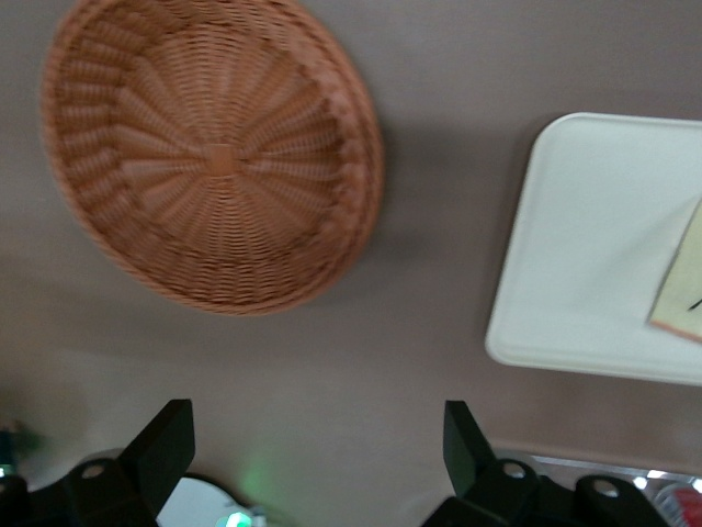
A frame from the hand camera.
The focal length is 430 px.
Which of point (216, 228) and point (555, 112) is at the front, depth-wise? Answer: Point (555, 112)
Which of point (544, 425) and point (178, 147) is at the front, depth-wise? Answer: Point (178, 147)
How far off is the tray at pixel (592, 242) from whoever took this picture, in cm? Answer: 41.0 centimetres
What distance separates the reddish-brown wicker basket at pixel (208, 166) from the camera, in cm? Answer: 40.4 centimetres
How far away does point (157, 168) sit from the point where this was shot, in cm? Answer: 41.0 centimetres
